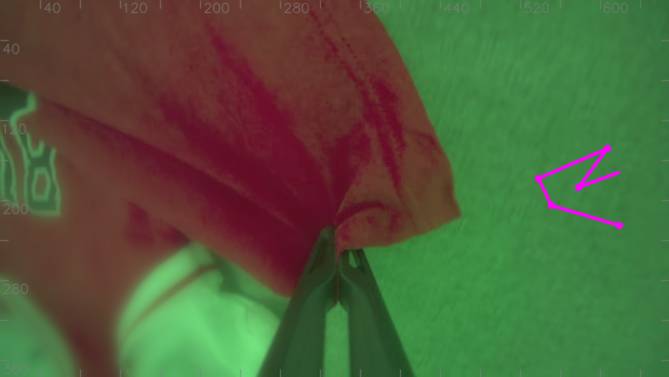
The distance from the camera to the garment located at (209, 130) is 10 cm.
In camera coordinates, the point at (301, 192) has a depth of 10 cm.
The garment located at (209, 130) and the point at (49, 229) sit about 11 cm from each other.
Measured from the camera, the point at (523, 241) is 10 cm away.
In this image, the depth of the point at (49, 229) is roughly 13 cm.
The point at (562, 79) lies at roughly 9 cm from the camera.
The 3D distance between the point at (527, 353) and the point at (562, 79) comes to 12 cm.
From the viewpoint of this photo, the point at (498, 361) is 12 cm away.
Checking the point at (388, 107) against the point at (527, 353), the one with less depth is the point at (388, 107).
